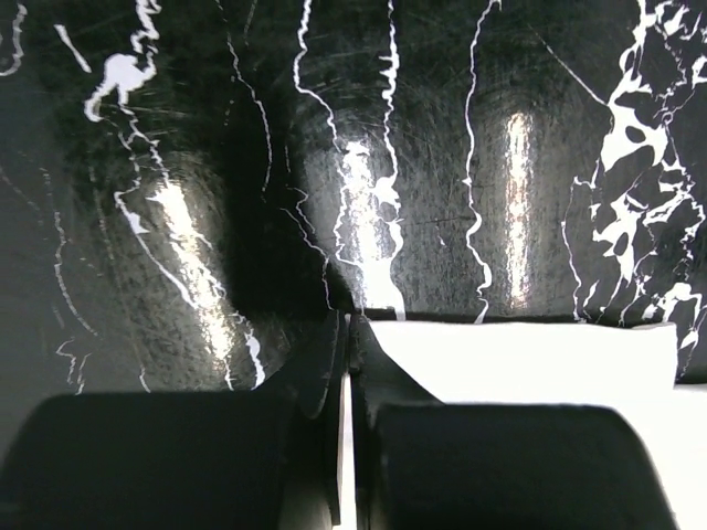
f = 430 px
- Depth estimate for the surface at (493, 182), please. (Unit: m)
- approximately 0.15 m
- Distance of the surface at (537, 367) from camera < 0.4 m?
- yes
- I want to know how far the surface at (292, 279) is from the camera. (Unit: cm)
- approximately 15 cm
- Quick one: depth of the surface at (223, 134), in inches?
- approximately 5 in
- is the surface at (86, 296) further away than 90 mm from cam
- yes
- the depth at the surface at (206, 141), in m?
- approximately 0.12 m
